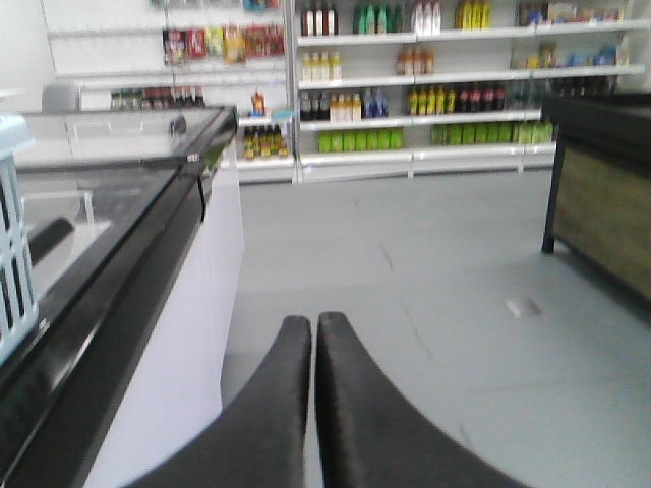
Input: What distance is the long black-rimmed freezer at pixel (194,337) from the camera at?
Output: 0.83m
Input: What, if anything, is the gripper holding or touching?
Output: Nothing
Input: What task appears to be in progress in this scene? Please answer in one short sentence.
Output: No specific task is evident, although the robot appears to be positioned in a shop-like room.
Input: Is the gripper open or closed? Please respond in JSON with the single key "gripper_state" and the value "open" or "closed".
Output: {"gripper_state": "closed"}
